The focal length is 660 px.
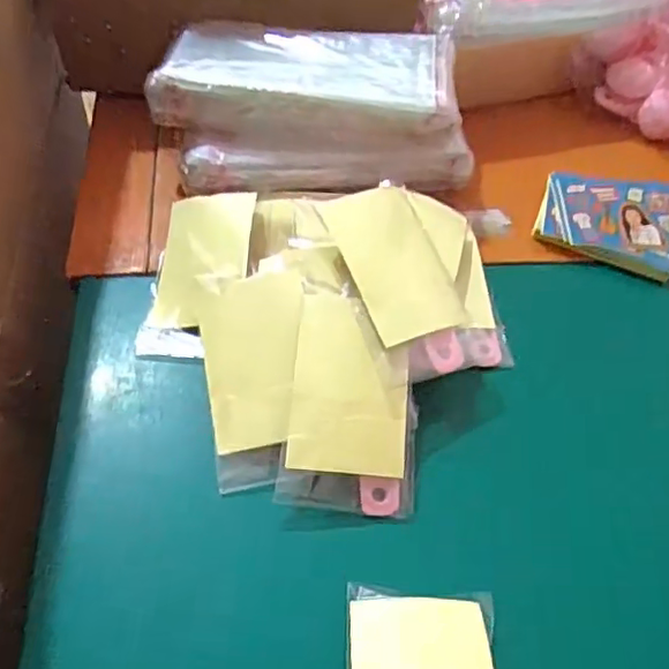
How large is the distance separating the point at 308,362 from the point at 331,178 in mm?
144

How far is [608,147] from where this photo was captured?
1.678ft

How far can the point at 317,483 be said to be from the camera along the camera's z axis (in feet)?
1.09

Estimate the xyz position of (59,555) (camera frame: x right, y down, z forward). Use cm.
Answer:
(-12.8, 10.3, 30.7)

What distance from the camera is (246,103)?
1.334 feet

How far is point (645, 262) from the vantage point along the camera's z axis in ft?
1.42

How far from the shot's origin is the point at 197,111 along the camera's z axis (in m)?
0.41

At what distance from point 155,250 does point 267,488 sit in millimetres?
176

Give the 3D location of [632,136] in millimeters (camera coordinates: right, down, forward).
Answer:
(234, -155, 517)

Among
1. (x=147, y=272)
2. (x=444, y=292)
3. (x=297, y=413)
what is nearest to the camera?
(x=297, y=413)

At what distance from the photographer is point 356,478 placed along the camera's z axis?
33.5cm

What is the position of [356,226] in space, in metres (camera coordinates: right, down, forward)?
(0.013, -0.060, 0.366)

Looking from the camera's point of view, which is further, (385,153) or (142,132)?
(142,132)

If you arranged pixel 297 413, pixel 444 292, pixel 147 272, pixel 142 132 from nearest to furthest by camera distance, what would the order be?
pixel 297 413, pixel 444 292, pixel 147 272, pixel 142 132

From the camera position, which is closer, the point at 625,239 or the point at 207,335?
the point at 207,335

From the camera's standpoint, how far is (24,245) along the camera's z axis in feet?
1.34

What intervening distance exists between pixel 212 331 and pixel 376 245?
0.10 meters

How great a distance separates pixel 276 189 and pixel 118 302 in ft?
0.39

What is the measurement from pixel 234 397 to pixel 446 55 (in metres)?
0.26

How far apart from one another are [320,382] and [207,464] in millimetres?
73

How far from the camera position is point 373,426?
1.106ft

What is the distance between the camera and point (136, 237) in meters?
0.43

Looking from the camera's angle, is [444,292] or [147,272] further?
[147,272]
